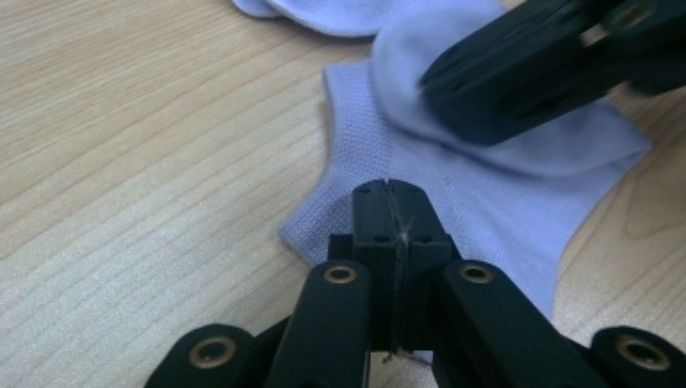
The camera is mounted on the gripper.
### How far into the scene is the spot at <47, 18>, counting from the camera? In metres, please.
0.141 m

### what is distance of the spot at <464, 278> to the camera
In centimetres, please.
6.1 cm

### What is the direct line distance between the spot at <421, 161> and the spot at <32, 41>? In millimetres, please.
139 mm

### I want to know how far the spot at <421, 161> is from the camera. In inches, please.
4.7 in

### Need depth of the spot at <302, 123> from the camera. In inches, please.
5.1 in

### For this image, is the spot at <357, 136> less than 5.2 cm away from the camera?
No

